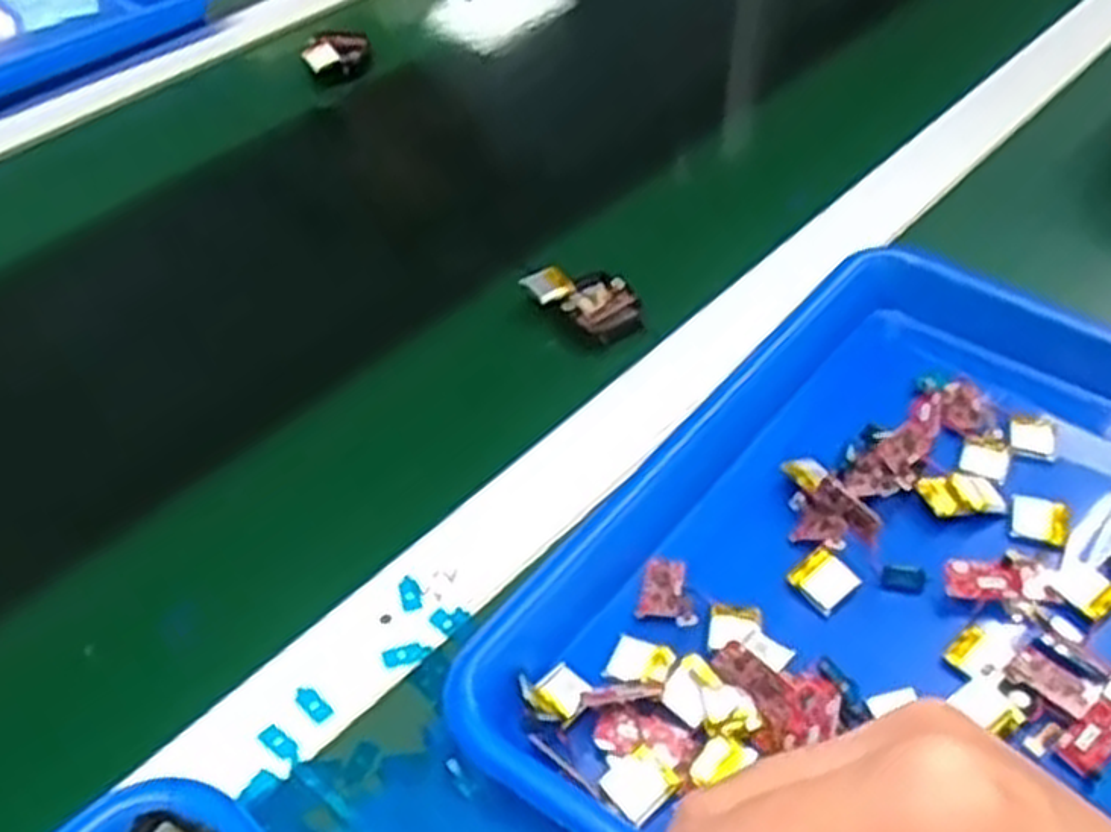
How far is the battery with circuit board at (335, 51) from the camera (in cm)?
76.0
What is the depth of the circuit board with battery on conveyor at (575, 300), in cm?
57.4
